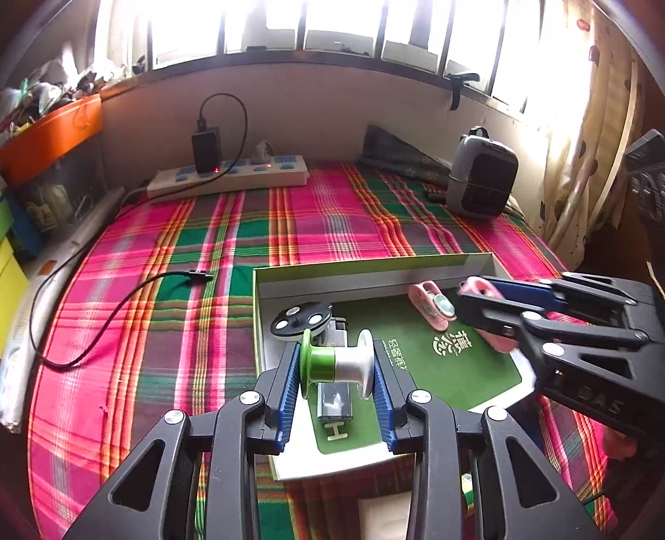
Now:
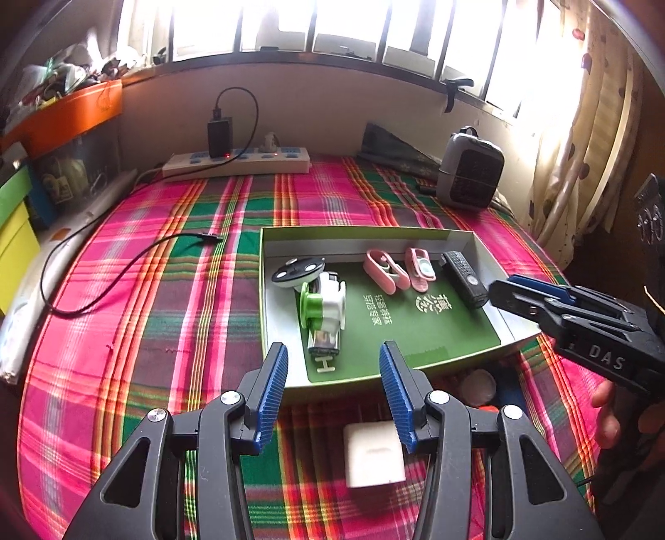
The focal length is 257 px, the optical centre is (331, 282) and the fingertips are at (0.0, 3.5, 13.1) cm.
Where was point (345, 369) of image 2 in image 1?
[358, 434]
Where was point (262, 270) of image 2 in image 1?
[257, 316]
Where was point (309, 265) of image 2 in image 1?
[314, 315]
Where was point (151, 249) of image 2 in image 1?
[136, 291]
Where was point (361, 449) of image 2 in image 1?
[378, 522]
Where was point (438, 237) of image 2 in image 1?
[456, 262]
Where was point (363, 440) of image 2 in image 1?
[380, 514]
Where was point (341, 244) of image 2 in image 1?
[348, 280]
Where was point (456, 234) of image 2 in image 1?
[474, 258]
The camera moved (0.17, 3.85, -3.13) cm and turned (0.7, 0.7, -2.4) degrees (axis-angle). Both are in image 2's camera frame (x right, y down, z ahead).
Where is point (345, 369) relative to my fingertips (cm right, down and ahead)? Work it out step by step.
In image 1: (358, 434)
Lens distortion: too large to triangulate
Estimated depth ≈ 17.3 cm
Right of the camera ≈ 1.0 cm
Down from the camera ≈ 6.1 cm
Offset = (right, down, depth) - fingertips = (1.0, 6.1, 17.3) - (0.0, 3.5, 13.1) = (1.0, 2.6, 4.2) cm
If I closed now, would that point be between the fingertips? no
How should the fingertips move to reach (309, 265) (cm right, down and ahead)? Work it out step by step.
In image 1: (314, 315)
Lens distortion: small
Corrected for the turn = (314, 315) rotated by (-0.7, -0.7, 2.4) degrees = (309, 317)
Disparity in y = 317 - 265 = 52 px
Pixels from centre = 317 - 282 = 35 px
Depth = (focal length · move down - pixels from centre · move ahead) / disparity = (257 · 3.85 - 35 · (-3.13)) / 52 = (989.45 - (-109.55)) / 52 = 1099 / 52 = 21.1 cm
Right of the camera = (x - centre x) · depth / focal length = (309 - 331) · 21.1 / 257 = -1.8 cm
Down from the camera = (y - centre y) · depth / focal length = (265 - 282) · 21.1 / 257 = -1.4 cm
Offset = (right, down, depth) - fingertips = (-1.8, -1.4, 21.1) - (0.0, 3.5, 13.1) = (-1.8, -4.9, 8.0) cm
If I closed now, would that point be between the fingertips? no
